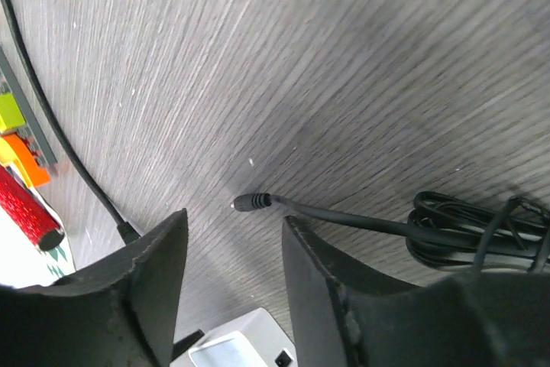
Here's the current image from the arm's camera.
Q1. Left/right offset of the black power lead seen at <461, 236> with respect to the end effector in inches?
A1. Around 2.6in right.

